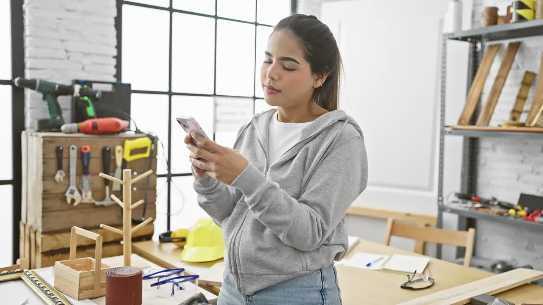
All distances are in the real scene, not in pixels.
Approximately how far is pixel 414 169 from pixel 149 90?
196 centimetres

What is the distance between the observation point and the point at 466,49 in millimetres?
3246

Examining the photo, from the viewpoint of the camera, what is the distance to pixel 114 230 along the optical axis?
5.89ft

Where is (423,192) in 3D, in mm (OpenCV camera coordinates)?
(1078, 288, 3387)

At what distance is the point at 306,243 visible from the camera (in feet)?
3.17

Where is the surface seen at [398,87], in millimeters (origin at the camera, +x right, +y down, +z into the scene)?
(913, -463, 3410)

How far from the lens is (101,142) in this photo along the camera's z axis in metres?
2.39

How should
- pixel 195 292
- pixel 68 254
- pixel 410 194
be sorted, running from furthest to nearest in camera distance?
pixel 410 194
pixel 68 254
pixel 195 292

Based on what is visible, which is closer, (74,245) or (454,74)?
(74,245)

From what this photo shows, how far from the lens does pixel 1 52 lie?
270 centimetres

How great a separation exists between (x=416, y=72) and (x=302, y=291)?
263cm

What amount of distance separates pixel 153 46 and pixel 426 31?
1.91 meters

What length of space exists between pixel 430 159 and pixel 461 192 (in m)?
0.31

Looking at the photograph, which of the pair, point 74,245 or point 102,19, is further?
point 102,19

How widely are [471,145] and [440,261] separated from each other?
148 centimetres

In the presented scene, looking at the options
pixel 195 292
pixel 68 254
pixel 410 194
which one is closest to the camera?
pixel 195 292

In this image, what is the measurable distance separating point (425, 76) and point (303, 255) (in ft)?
8.56

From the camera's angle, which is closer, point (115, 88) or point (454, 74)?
point (115, 88)

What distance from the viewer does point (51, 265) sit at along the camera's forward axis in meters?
2.34

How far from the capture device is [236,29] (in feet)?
12.4

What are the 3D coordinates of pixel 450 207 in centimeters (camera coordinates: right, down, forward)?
(117, 36, 312)

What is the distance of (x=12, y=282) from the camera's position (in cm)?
153

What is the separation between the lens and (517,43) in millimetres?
3076
